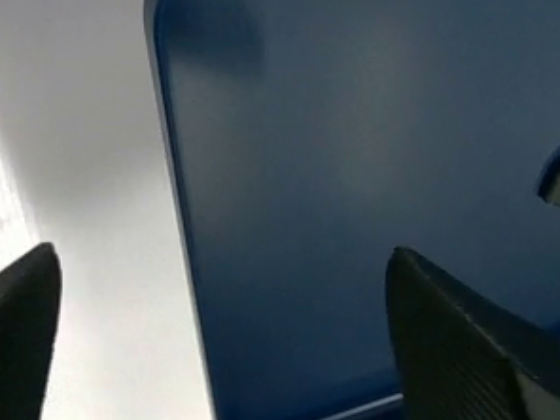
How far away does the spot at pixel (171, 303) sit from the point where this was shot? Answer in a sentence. That's 0.372 m.
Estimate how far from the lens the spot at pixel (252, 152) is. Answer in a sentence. That's 0.183 m.
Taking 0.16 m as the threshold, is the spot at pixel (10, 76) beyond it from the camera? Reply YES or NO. YES
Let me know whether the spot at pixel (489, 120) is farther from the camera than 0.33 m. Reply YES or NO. NO
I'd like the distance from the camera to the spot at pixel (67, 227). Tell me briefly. Depth: 0.331 m.
